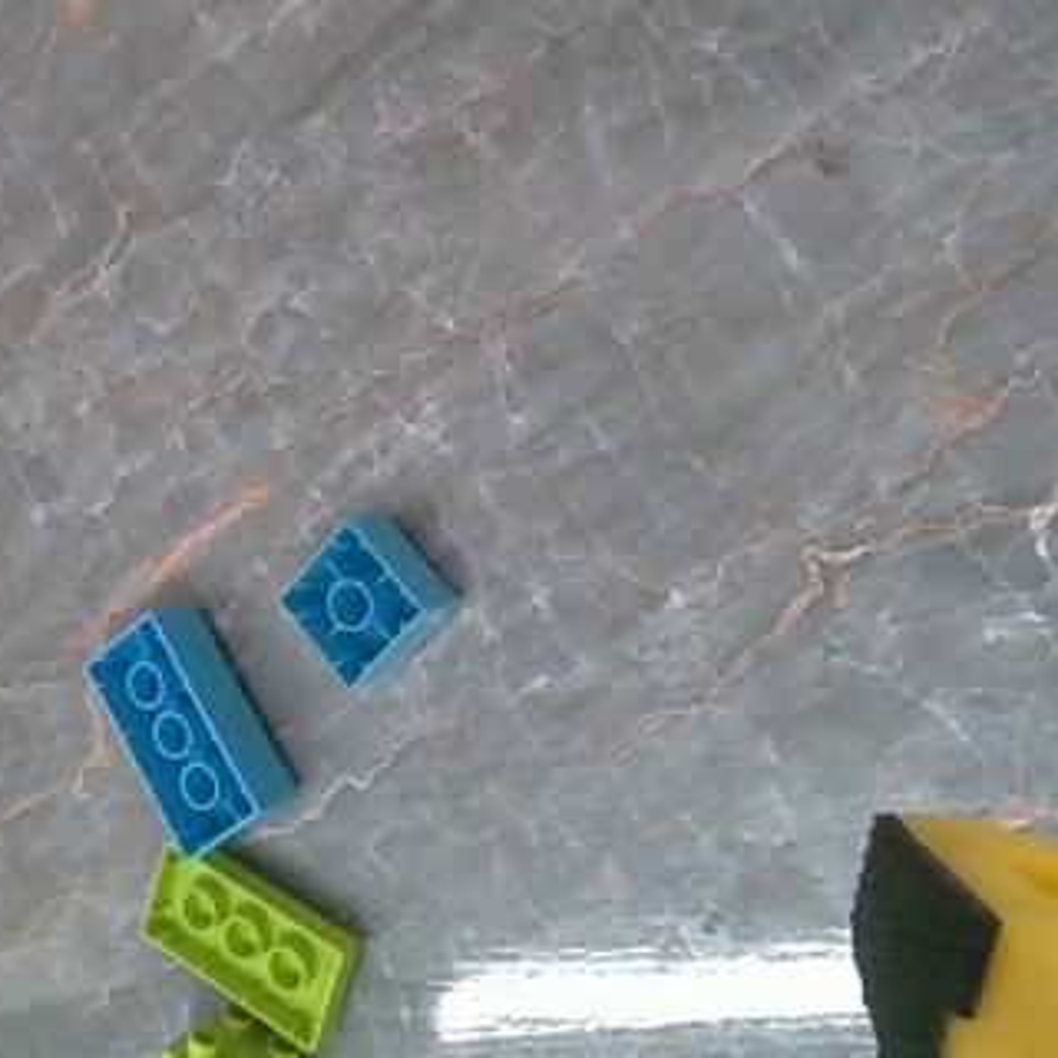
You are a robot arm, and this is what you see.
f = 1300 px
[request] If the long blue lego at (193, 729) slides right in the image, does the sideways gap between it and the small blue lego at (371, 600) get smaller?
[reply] yes
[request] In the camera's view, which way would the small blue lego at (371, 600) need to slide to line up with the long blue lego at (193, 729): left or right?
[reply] left
